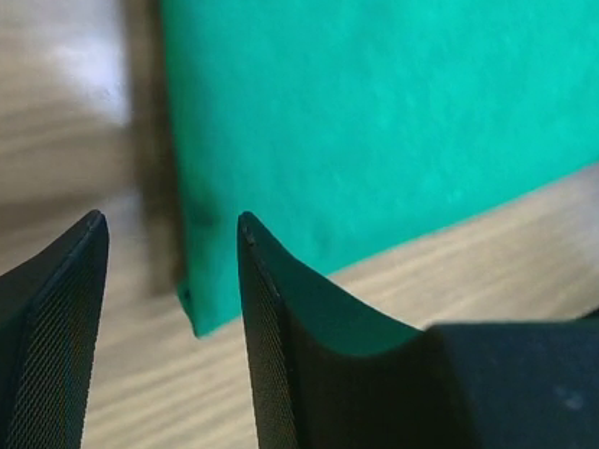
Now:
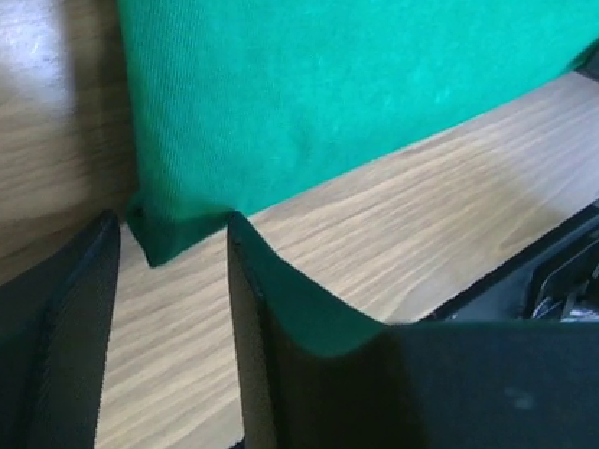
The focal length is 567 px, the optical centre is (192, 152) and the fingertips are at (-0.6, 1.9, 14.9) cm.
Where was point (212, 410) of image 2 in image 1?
out of view
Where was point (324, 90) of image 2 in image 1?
[340, 199]
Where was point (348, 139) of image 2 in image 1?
[365, 234]
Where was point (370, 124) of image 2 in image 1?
[384, 222]
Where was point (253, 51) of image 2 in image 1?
[279, 174]
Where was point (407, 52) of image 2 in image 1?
[418, 164]
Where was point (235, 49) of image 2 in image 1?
[267, 172]
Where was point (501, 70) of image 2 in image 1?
[514, 170]
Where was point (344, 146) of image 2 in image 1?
[361, 239]
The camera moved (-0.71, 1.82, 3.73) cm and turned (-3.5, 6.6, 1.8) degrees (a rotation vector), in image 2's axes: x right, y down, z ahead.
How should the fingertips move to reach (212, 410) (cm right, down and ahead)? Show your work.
Same point in image 1: out of view, so can't triangulate
Depth by eye ≈ 21.5 cm
Right of the camera = (x − centre x) × depth / focal length = (212 − 192) × 21.5 / 567 = 0.8 cm
Down from the camera = (y − centre y) × depth / focal length = (410 − 152) × 21.5 / 567 = 9.8 cm
Offset = (right, down, depth) − fingertips = (0.8, 9.8, 21.5) − (-0.6, 1.9, 14.9) = (1.4, 7.9, 6.6) cm
If I closed now, would that point be between the fingertips? no
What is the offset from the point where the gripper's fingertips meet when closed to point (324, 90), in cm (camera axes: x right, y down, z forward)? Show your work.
Same point in image 1: (340, 199)
Lens distortion: small
Corrected for the turn = (340, 199) rotated by (3.5, -6.6, -1.8) degrees = (272, 160)
Parallax in y = 160 − 90 = 70 px
Pixels from centre = 160 − 152 = 8 px
Depth = (focal length × move down − pixels from centre × move ahead) / parallax = (567 × 1.82 − 8 × 3.73) / 70 = (1031.94 − 29.84) / 70 = 1002.1 / 70 = 14.3 cm
Right of the camera = (x − centre x) × depth / focal length = (324 − 192) × 14.3 / 567 = 3.3 cm
Down from the camera = (y − centre y) × depth / focal length = (90 − 152) × 14.3 / 567 = -1.6 cm
Offset = (right, down, depth) − fingertips = (3.3, -1.6, 14.3) − (-0.6, 1.9, 14.9) = (3.9, -3.5, -0.6) cm
If I closed now, would that point be between the fingertips? no
